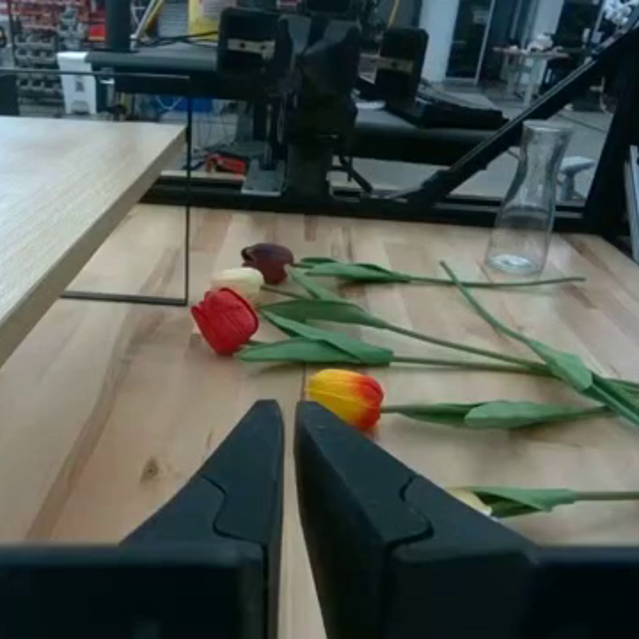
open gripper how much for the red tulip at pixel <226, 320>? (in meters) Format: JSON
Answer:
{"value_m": 0.043}
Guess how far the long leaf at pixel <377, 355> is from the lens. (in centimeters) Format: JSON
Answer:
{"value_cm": 41.0}
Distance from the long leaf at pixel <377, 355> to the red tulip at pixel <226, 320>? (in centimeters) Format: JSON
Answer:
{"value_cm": 11.0}
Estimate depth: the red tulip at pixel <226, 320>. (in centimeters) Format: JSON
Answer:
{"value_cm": 40.6}
